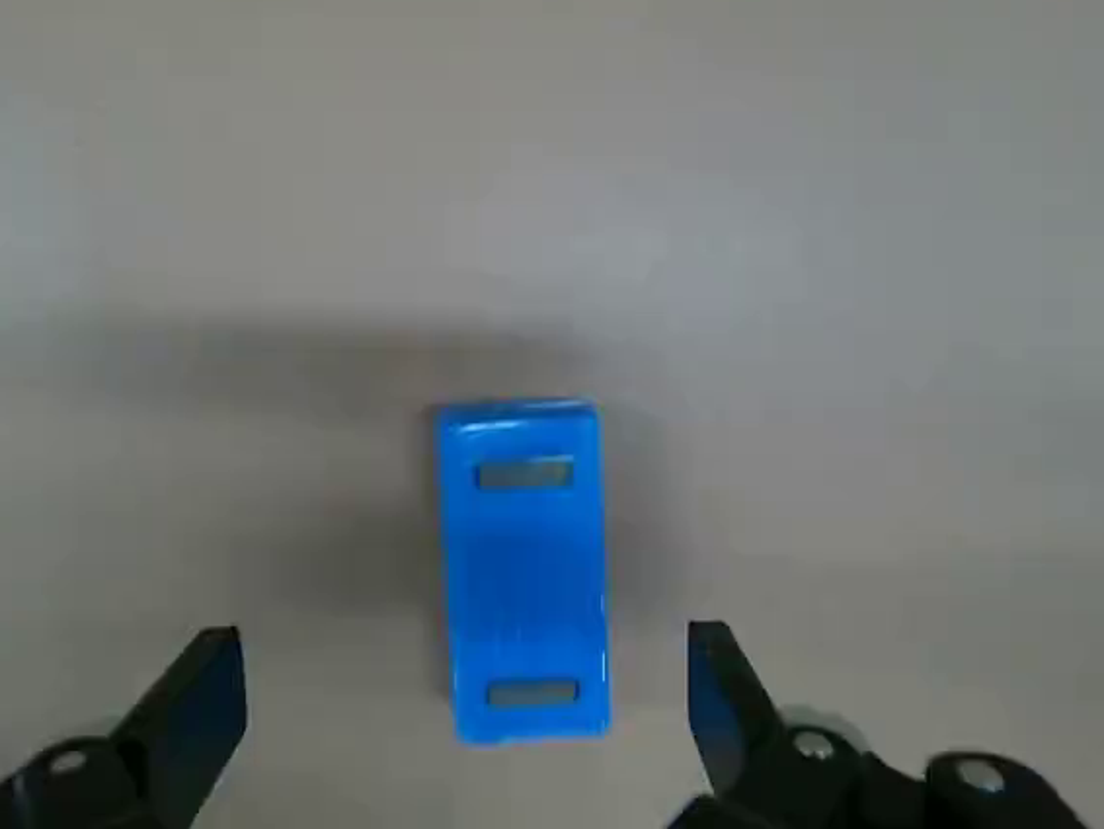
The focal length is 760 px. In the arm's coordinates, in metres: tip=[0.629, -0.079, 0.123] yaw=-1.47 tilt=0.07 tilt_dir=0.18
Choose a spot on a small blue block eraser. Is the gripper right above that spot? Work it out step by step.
Small blue block eraser: at (515, 566)
Going straight down, the gripper lands at: (489, 523)
Gap right in the picture ≈ 0.008 m
Gap up in the picture ≈ -0.015 m
Picture right, in the arm's axes = (cos(yaw), sin(yaw)) = (cos(-1.47), sin(-1.47)) = (0.101, -0.995)
Picture up, in the arm's axes = (-sin(yaw), cos(yaw)) = (0.995, 0.101)
Move = gap right · picture right + gap up · picture up = 0.008 · (0.101, -0.995) + (-0.015) · (0.995, 0.101) = (-0.014, -0.009) m
Goal = tip + move = (0.629, -0.079) + (-0.014, -0.009) = (0.615, -0.088) m
Length of the move = √((-0.014)² + (-0.009)²) = 0.017 m
Lined up (within 0.02 m)? 0.017 < 0.02, so yes
